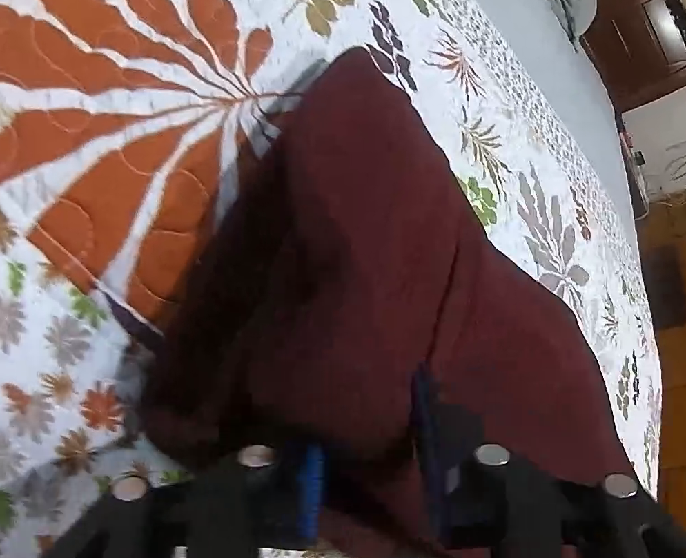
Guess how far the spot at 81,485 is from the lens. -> 9.1cm.
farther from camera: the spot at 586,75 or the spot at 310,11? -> The spot at 586,75.
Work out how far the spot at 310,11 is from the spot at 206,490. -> 23.4cm.
